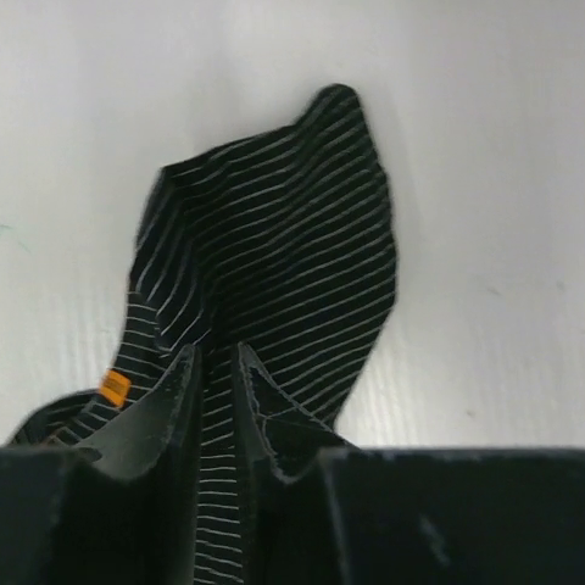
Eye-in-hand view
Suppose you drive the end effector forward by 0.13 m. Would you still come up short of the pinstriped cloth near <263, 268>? no
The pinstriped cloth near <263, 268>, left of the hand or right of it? The lateral correction needed for the pinstriped cloth near <263, 268> is to the right.
